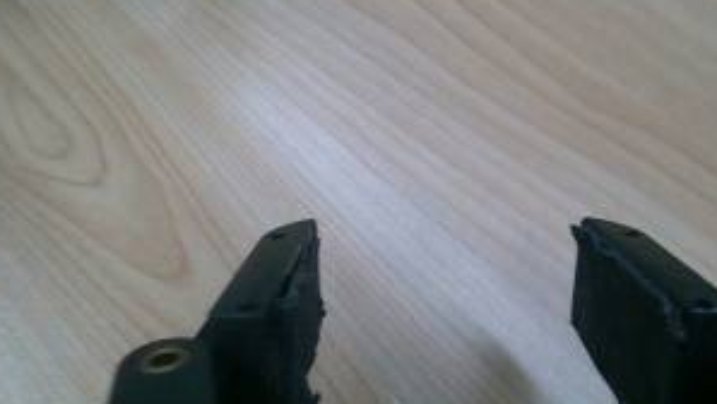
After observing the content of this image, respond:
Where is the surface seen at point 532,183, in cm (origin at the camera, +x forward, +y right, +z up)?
(15.0, 5.1, 0.5)

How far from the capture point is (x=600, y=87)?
16.8 cm

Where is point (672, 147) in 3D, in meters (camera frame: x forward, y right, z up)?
(0.156, 0.098, 0.017)

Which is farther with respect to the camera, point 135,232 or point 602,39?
point 602,39

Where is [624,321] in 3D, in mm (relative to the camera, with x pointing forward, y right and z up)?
(76, 41, -18)

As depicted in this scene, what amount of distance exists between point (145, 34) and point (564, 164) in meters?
0.14

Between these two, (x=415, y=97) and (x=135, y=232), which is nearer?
(x=135, y=232)

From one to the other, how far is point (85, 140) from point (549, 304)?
13.7cm

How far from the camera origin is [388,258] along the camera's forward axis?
139 millimetres

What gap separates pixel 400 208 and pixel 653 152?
0.268 feet

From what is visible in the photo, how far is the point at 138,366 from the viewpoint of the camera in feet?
0.21

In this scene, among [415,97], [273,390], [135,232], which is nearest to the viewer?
[273,390]

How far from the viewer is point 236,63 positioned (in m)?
0.17

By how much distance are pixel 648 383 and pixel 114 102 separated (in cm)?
15.8

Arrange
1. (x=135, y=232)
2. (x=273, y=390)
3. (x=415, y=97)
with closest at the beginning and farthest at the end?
1. (x=273, y=390)
2. (x=135, y=232)
3. (x=415, y=97)

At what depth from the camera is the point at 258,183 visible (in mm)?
151

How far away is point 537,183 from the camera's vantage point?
0.15m

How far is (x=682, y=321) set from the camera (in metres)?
0.06

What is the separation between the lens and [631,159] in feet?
0.51

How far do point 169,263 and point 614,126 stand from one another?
13.7 cm

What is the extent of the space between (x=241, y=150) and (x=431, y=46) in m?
0.07

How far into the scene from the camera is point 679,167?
0.15m
